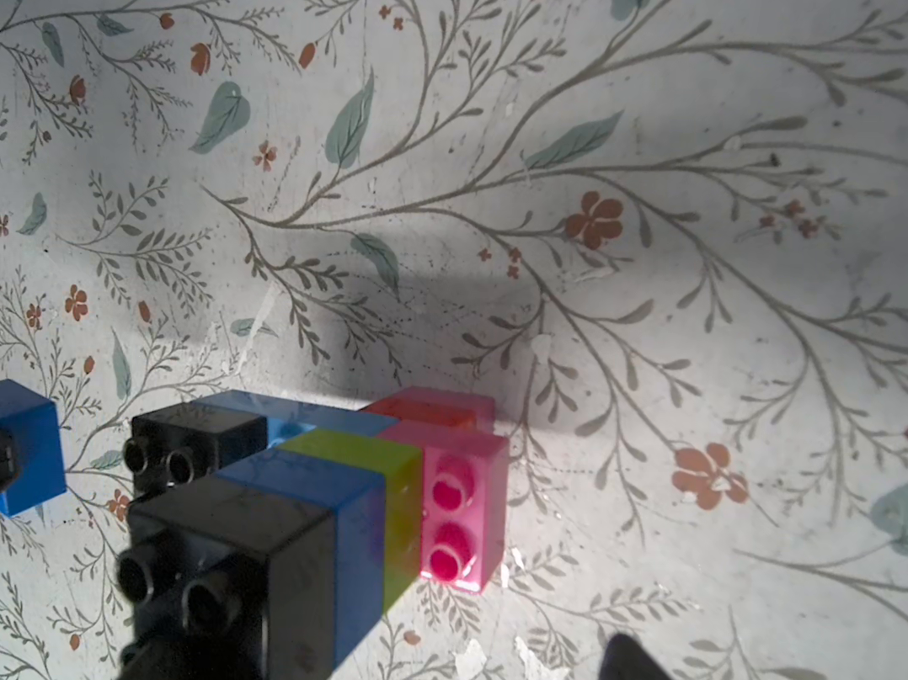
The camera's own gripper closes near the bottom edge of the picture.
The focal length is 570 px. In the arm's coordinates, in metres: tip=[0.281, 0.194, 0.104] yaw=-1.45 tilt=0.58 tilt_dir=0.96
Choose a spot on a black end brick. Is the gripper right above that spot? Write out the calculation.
Black end brick: pixel (264, 581)
Where the gripper would land: (486, 554)
Error right in the image ≈ -0.017 m
Error up in the image ≈ 0.016 m (measured parallel to the ground, though from here the point appears below the landing spot)
Image right, in the arm's axes = (cos(yaw), sin(yaw)) = (cos(-1.45), sin(-1.45)) = (0.121, -0.993)
Image up, in the arm's axes = (-sin(yaw), cos(yaw)) = (0.993, 0.121)
Move = error right × image right + error up × image up = -0.017 × (0.121, -0.993) + 0.016 × (0.993, 0.121) = (0.014, 0.019) m
Goal = tip + move = (0.281, 0.194) + (0.014, 0.019) = (0.295, 0.213) m
Length of the move = √(0.014² + 0.019²) = 0.024 m
Lined up (within 0.02 m)? 0.024 ≥ 0.02, so no
